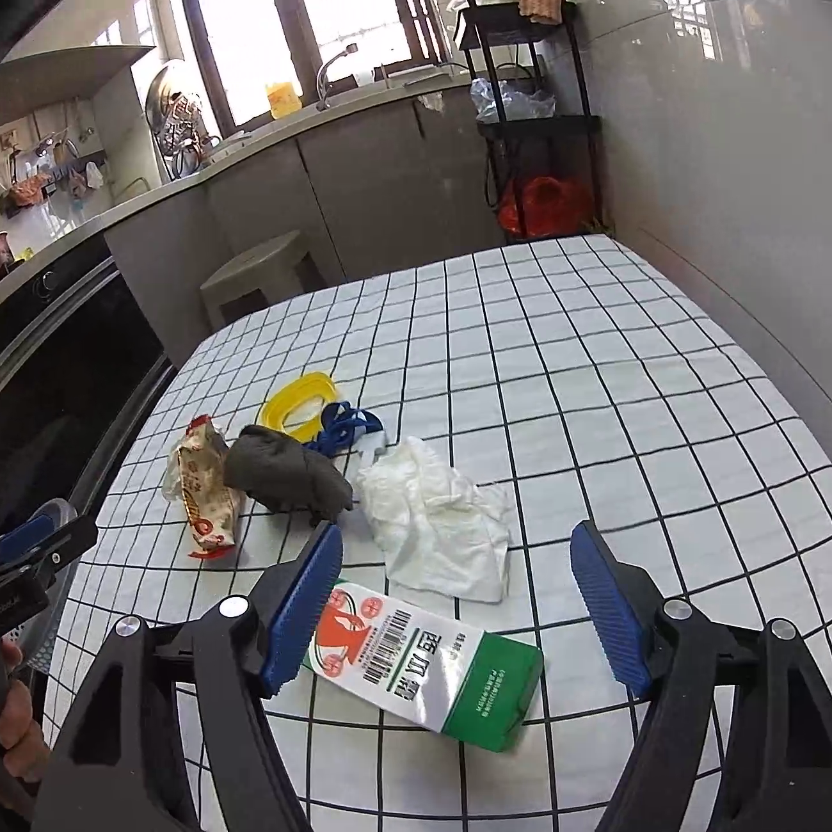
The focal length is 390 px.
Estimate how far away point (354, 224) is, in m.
1.040
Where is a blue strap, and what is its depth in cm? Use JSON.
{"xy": [345, 423], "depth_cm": 28.5}
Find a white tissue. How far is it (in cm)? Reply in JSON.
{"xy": [441, 532], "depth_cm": 20.4}
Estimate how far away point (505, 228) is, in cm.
84.6
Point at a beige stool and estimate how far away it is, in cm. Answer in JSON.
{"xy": [278, 270], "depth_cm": 83.9}
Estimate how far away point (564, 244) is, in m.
0.464
